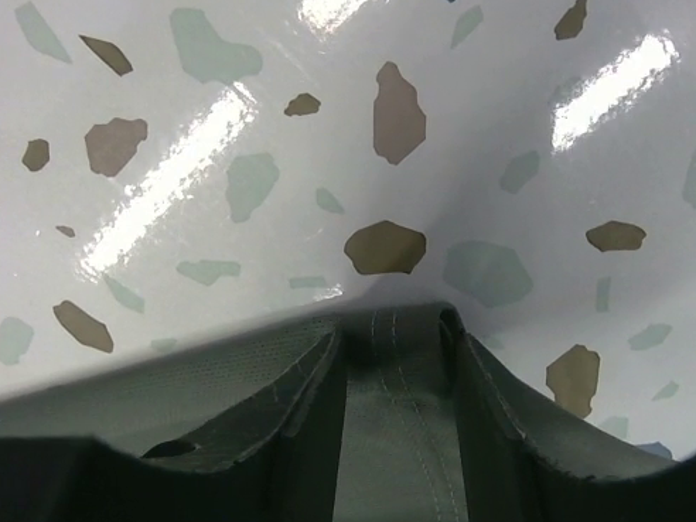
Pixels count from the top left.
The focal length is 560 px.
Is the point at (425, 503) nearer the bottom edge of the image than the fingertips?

Yes.

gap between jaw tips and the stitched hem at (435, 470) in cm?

Roughly 5 cm.

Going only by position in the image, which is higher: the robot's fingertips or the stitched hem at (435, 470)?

The robot's fingertips.

